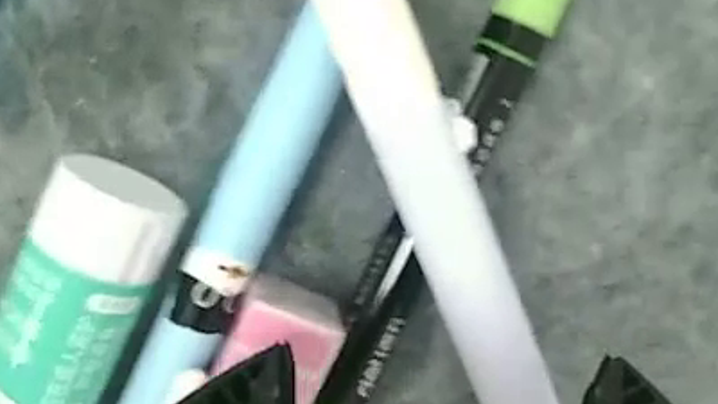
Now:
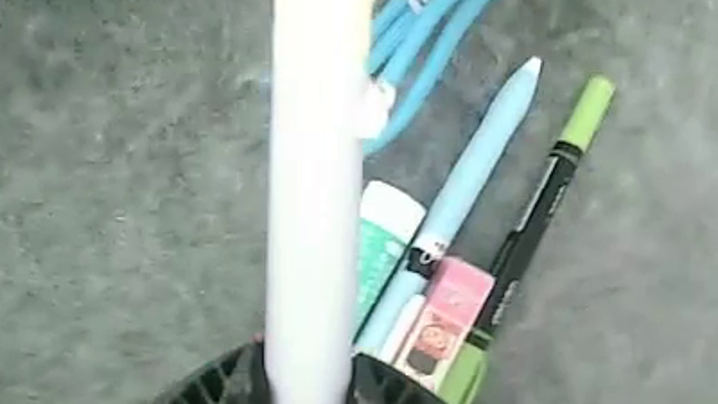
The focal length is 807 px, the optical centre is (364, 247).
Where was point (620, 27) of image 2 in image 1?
out of view
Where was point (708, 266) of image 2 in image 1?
out of view
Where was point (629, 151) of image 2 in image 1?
[654, 17]
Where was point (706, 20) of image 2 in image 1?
out of view
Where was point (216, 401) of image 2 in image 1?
on the gripper
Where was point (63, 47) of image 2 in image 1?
out of view
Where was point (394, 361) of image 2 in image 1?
out of view
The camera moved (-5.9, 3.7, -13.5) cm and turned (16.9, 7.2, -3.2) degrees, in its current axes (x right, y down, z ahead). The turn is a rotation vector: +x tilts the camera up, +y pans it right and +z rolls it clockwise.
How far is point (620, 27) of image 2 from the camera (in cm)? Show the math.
Same point in image 1: out of view, so can't triangulate
Depth ~ 27.0 cm
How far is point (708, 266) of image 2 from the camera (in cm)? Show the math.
Same point in image 1: out of view, so can't triangulate
Depth ~ 28.1 cm
